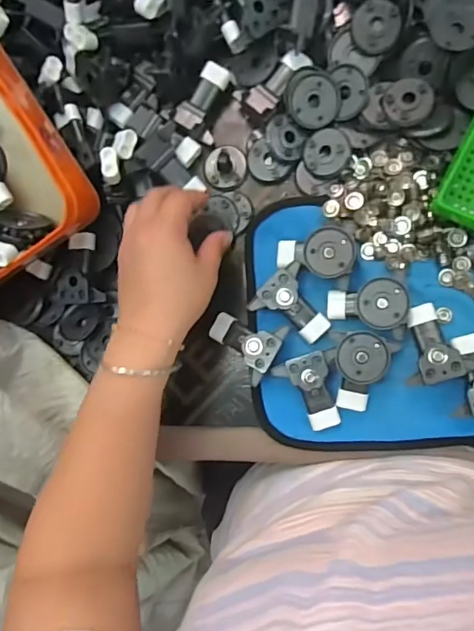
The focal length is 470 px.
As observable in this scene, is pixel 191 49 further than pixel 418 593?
Yes

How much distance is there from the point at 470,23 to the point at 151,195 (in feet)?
0.93

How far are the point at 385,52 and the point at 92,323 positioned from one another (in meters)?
0.35

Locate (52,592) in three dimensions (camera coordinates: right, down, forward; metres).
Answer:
(-0.123, 0.185, 0.306)

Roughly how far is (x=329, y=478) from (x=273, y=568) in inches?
4.60

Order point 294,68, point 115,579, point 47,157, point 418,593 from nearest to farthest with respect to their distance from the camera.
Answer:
point 418,593 → point 115,579 → point 47,157 → point 294,68

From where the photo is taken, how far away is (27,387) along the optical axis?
453 millimetres

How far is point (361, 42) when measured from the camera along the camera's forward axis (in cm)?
40.2

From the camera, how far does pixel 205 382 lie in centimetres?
43.0

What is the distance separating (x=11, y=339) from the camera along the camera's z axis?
1.488ft

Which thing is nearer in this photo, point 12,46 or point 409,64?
point 409,64

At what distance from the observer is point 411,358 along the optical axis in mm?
389

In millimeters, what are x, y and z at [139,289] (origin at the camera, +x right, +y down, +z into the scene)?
(-70, -18, 345)

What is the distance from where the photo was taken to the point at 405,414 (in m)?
0.38

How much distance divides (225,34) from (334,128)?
125 mm

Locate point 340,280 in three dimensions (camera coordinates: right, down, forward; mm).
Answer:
(88, -29, 400)

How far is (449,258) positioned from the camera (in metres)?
0.39

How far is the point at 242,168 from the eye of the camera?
0.45 m

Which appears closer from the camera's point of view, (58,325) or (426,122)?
(426,122)

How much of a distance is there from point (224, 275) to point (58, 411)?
0.20 m

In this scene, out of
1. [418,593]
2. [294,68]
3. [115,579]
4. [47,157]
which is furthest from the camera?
[294,68]

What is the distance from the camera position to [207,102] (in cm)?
44.3

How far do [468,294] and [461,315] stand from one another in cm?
1.9
